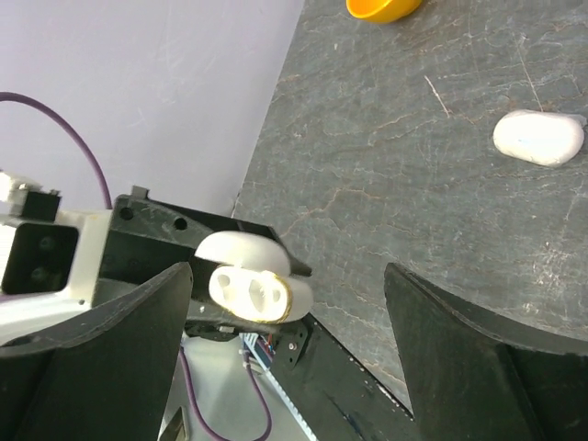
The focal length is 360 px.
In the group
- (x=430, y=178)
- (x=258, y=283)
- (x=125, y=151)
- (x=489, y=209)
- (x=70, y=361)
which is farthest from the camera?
(x=125, y=151)

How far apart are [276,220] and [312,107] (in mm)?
196

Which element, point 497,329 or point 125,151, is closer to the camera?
point 497,329

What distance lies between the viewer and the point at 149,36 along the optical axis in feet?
2.039

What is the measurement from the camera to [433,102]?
1.309 feet

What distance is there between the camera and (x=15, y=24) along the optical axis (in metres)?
0.529

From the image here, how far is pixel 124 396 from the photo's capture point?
8.9 cm

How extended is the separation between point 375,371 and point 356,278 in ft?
0.353

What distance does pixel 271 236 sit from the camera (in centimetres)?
24.1

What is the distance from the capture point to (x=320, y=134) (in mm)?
553

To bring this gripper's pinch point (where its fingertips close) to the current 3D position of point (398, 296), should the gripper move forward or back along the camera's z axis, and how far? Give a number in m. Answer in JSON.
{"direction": "back", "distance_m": 0.018}

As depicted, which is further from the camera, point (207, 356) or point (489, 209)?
point (207, 356)

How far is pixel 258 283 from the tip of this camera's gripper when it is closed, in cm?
2.5

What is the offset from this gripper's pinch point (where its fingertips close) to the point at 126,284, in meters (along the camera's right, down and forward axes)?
(-0.095, 0.016, 0.060)

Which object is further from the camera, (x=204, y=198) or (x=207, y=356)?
(x=204, y=198)

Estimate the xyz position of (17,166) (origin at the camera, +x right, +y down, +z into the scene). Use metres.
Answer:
(-0.454, -0.090, 0.587)

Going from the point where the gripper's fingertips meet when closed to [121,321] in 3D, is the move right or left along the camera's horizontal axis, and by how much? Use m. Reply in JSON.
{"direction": "left", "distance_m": 0.040}

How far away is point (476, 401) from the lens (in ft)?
0.252

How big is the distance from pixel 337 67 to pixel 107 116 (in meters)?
0.408

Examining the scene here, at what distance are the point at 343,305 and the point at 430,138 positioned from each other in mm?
224

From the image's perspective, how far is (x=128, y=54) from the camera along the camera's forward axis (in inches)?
24.22

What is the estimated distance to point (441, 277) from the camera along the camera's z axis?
13.98 inches

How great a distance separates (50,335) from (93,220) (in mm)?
168

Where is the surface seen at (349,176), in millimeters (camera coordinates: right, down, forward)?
(77, -60, 485)

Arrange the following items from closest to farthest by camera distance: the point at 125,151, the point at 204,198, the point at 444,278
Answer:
1. the point at 444,278
2. the point at 125,151
3. the point at 204,198

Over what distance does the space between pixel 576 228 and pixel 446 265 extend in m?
0.111

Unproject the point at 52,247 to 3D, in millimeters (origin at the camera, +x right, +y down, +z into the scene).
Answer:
(-141, 16, 210)
